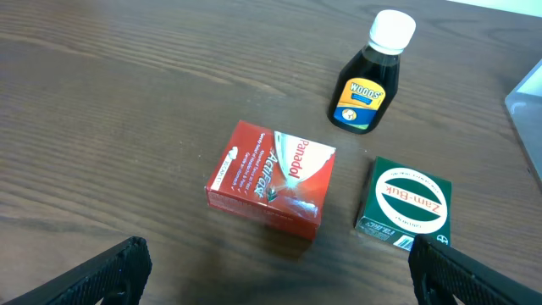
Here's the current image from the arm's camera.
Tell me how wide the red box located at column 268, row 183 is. 8.3 centimeters
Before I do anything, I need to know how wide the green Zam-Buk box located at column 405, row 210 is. It measures about 6.5 centimeters.
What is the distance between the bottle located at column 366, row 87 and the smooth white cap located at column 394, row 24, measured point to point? They're about 5.3 centimeters apart.
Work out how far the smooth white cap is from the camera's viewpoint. 20.3 centimeters.
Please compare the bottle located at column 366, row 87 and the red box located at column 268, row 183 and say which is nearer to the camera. Closer: the red box
